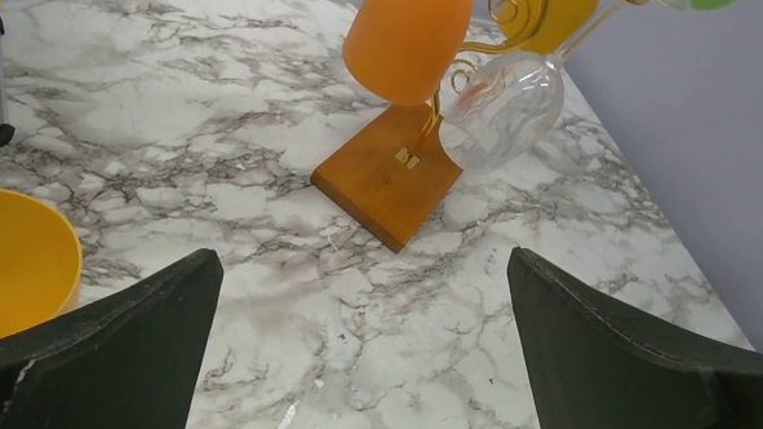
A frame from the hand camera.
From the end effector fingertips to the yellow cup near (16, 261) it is 22.5 centimeters.
